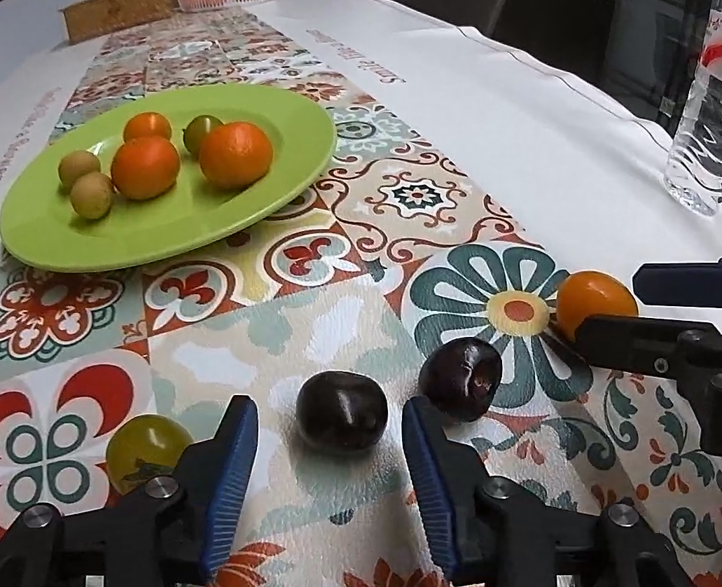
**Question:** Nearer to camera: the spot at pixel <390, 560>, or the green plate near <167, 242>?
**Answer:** the spot at pixel <390, 560>

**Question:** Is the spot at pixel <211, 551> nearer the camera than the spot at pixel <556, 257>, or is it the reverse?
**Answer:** the spot at pixel <211, 551>

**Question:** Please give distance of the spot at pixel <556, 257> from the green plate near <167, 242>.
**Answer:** 7.3 in

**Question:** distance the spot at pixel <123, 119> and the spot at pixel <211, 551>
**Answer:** 12.6 in

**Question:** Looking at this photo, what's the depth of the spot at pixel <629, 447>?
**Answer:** 5.2 in

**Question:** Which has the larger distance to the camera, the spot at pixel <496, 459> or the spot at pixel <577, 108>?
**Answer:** the spot at pixel <577, 108>

